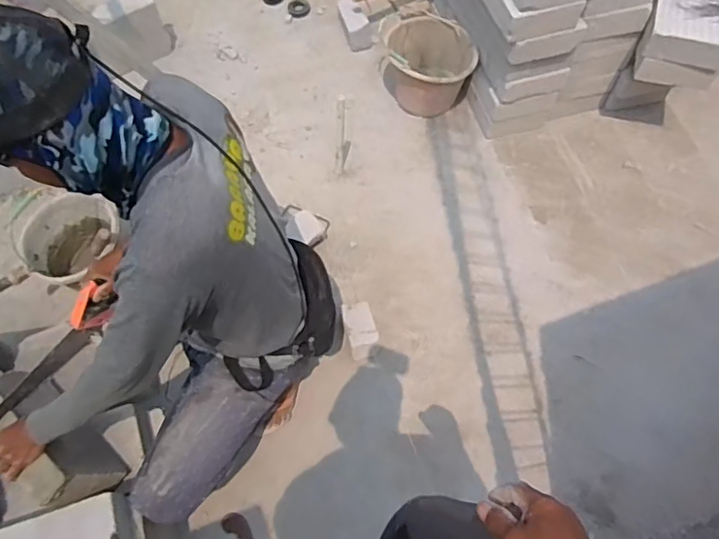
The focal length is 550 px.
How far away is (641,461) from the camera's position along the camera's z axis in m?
1.345

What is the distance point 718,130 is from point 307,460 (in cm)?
167.0

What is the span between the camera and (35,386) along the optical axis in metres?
1.086

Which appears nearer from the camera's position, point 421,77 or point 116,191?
point 116,191

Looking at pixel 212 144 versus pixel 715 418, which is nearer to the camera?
pixel 212 144

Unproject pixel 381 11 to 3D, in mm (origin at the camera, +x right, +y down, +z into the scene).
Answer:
(82, -973, 2158)

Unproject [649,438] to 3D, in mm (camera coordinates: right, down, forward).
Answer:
(721, 422, 1369)

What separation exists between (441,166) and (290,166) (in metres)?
0.493

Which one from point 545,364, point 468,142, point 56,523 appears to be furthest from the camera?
point 468,142

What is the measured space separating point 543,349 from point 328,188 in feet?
2.675

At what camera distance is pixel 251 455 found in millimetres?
1357

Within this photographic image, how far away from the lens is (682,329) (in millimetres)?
1515

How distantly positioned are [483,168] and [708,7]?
2.312ft

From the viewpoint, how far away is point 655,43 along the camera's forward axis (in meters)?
1.555

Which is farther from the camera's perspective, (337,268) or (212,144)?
(337,268)

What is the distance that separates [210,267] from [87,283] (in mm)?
391

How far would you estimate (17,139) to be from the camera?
0.675 meters

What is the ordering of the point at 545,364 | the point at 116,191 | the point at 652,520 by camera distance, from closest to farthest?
the point at 116,191 → the point at 652,520 → the point at 545,364

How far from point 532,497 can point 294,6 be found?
2157mm

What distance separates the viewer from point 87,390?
2.916 ft

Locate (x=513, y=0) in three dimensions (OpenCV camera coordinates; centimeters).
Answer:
(38.5, -67.0, 143.9)

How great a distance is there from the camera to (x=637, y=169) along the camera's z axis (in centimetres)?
178.3

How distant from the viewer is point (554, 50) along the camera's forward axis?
1.584m
